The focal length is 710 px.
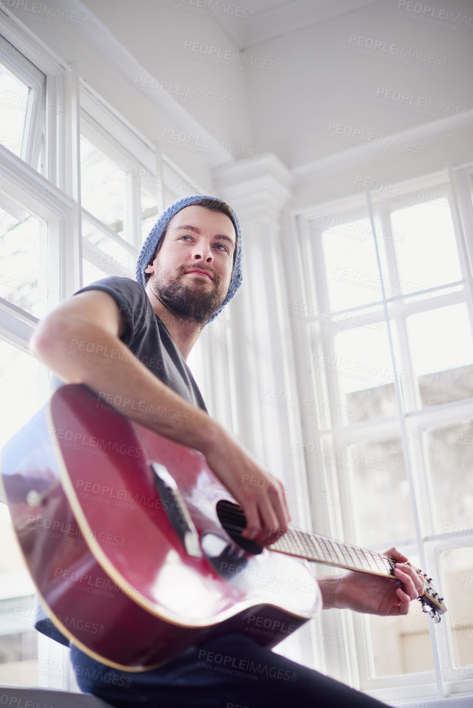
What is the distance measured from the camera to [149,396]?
1193 mm

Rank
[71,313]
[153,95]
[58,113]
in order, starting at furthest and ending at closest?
[153,95]
[58,113]
[71,313]

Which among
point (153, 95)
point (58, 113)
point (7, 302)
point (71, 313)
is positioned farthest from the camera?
point (153, 95)

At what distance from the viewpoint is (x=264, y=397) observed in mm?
2879

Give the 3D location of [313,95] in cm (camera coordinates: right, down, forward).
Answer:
(35, -120, 331)

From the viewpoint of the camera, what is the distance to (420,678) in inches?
97.6

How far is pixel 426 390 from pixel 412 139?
1.09 metres

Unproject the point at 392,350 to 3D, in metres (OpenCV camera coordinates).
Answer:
(0.61, -0.01, 2.83)

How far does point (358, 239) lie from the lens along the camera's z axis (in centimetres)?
313

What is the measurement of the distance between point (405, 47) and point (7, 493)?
2.80m

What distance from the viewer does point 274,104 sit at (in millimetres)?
3400

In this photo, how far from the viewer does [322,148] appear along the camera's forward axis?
321 centimetres

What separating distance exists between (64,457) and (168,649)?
35 cm

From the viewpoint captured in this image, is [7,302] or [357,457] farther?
[357,457]

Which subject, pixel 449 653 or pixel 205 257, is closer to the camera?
pixel 205 257

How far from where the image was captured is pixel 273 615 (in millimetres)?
1302

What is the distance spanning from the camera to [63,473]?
107 centimetres

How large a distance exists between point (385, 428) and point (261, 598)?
1.70m

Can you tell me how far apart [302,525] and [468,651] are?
0.70 m

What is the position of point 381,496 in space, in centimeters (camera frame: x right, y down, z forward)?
(56, 55, 276)

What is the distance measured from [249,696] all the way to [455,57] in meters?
2.78

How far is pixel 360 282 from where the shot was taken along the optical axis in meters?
3.06

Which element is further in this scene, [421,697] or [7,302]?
[421,697]
